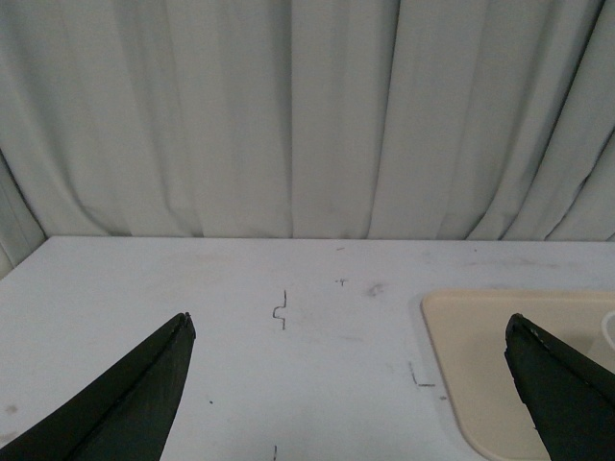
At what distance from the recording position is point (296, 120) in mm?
484

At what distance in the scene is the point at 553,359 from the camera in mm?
82

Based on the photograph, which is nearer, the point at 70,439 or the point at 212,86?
the point at 70,439

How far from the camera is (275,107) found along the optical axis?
48.0 cm

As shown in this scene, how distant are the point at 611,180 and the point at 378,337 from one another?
0.412 meters

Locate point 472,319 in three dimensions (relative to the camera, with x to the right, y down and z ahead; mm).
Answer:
(200, 101, 463)

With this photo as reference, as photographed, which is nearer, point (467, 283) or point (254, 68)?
point (254, 68)

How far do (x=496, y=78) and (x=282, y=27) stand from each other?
265mm

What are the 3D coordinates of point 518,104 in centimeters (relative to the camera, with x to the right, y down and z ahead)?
(26.8, -16.7, 48.2)

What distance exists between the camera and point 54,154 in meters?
0.520

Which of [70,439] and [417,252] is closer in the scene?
[70,439]

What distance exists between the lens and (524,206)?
0.569 metres

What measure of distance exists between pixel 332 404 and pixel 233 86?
372 mm

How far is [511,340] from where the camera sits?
98mm

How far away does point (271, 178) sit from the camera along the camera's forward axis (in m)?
0.539

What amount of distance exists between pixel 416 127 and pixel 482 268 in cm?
23.0

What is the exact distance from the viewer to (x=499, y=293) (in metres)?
0.498

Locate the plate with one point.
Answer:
(480, 347)
